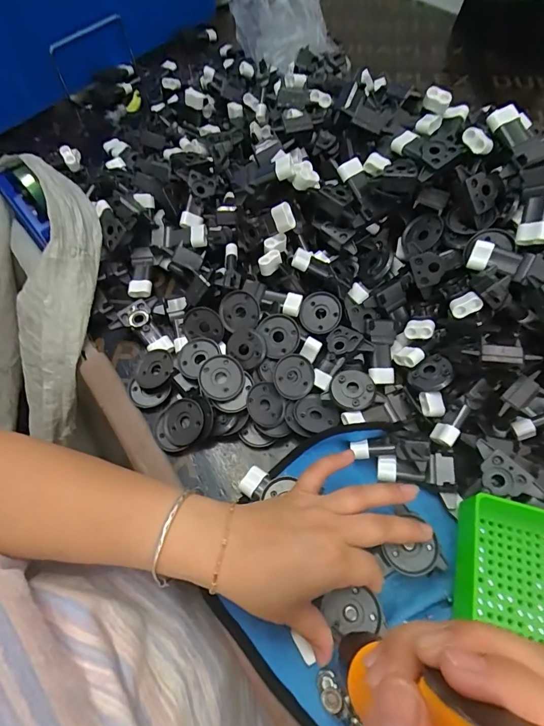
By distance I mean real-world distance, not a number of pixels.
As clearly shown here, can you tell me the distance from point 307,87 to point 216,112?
17.2 cm

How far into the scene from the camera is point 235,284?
39.8 centimetres

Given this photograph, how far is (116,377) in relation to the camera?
0.40 metres

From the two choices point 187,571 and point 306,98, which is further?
point 306,98

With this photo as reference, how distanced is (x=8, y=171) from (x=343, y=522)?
511 mm

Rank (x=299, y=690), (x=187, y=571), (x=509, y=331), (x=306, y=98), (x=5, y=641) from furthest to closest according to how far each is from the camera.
(x=306, y=98)
(x=509, y=331)
(x=299, y=690)
(x=187, y=571)
(x=5, y=641)

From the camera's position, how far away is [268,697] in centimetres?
27.8

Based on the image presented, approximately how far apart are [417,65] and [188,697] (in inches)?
36.63

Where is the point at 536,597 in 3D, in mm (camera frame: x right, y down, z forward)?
(191, 169, 284)

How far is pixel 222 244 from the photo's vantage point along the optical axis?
0.44m

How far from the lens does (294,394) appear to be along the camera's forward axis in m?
0.38

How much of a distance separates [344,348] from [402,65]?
2.040 ft

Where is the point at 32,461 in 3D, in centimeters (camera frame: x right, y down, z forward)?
(-15.9, 6.6, 26.2)

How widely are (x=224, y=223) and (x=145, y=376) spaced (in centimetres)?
18.4

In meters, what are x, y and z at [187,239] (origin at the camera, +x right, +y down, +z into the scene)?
(-0.095, -0.138, 0.443)

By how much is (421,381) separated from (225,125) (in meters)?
0.42

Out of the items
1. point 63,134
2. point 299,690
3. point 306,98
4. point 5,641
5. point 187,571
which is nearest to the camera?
point 5,641

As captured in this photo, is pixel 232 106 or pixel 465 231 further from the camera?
pixel 232 106

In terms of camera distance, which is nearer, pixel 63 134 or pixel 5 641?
pixel 5 641

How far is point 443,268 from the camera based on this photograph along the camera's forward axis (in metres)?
0.39

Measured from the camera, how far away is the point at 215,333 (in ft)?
1.31

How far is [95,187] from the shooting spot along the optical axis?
0.49m

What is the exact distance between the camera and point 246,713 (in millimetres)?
320
